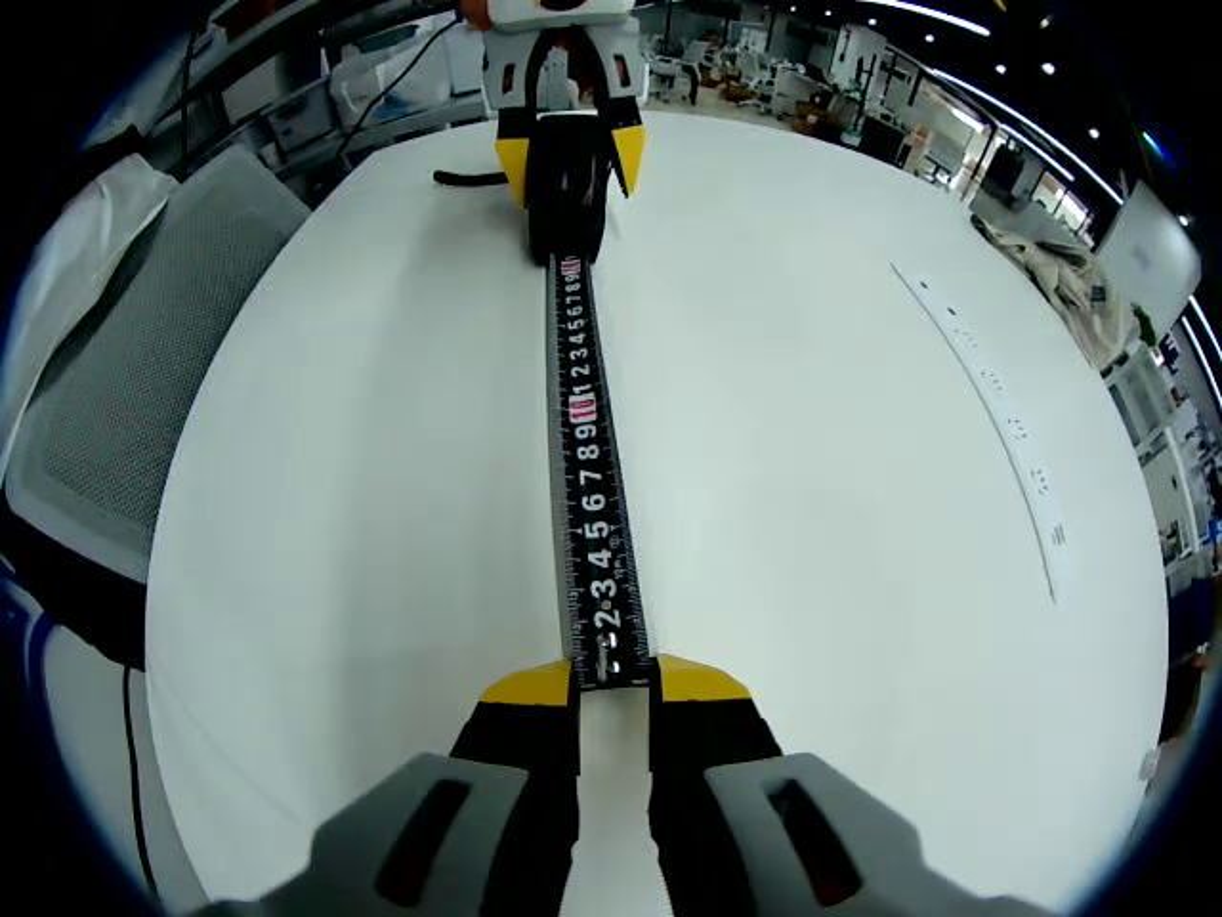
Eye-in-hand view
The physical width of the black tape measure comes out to 2.2 cm.
